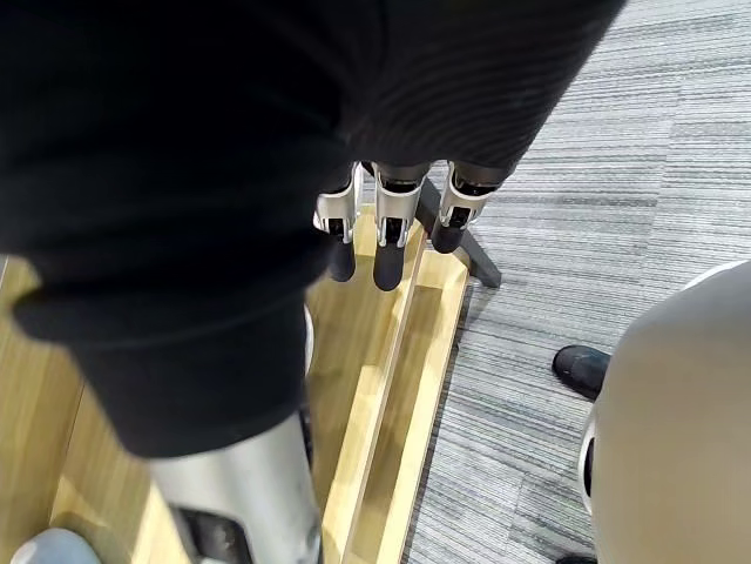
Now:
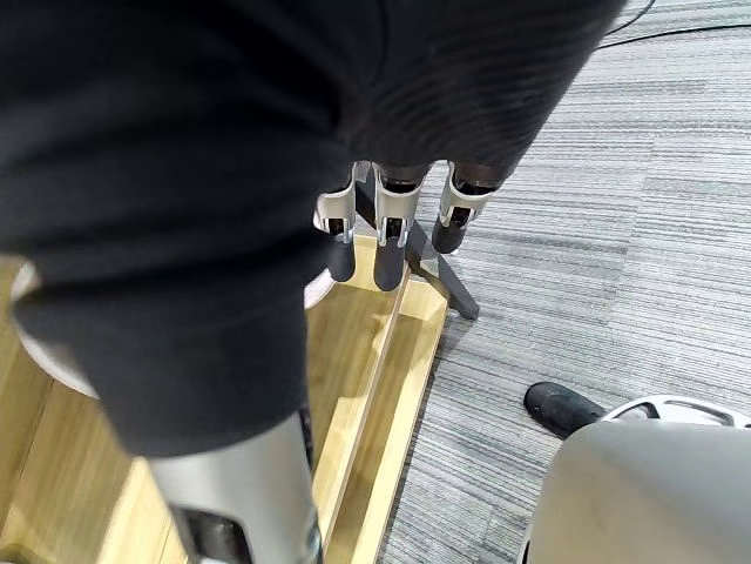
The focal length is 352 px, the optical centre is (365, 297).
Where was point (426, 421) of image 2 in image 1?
[452, 392]
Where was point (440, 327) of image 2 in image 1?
[461, 297]
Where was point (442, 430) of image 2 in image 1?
[469, 400]
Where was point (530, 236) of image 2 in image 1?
[553, 196]
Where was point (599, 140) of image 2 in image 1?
[621, 88]
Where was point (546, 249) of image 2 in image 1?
[570, 208]
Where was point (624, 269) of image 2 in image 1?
[655, 223]
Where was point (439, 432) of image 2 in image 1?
[466, 403]
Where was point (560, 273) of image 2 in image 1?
[586, 232]
